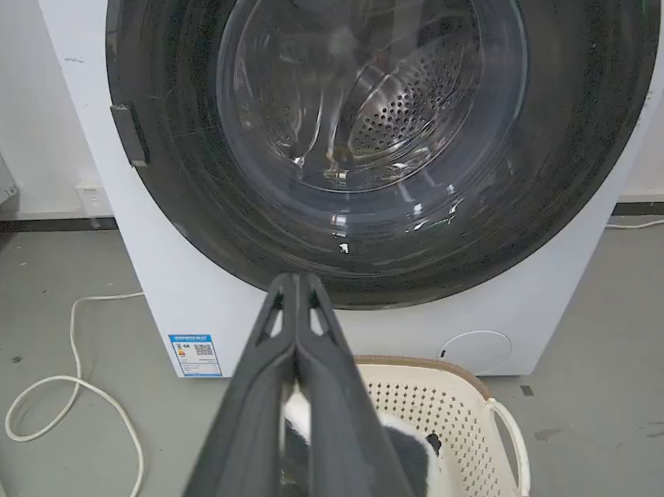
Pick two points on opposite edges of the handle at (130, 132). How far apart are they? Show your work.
Actual span ≈ 6.0 cm
Edges: (120, 104), (142, 166)
Span in the image = sqrt((142 - 120)^2 + (166 - 104)^2) = 66 px
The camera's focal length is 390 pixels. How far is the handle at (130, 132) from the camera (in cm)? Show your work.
Depth = focal length * actual span / span in the image = 390 * 6.0 / 66 = 35.5 cm
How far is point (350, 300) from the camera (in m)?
0.487
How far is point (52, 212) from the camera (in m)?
1.134
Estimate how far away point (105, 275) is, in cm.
98.2
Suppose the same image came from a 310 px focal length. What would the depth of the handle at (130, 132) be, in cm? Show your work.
Depth = focal length * actual span / span in the image = 310 * 6.0 / 66 = 28.2 cm
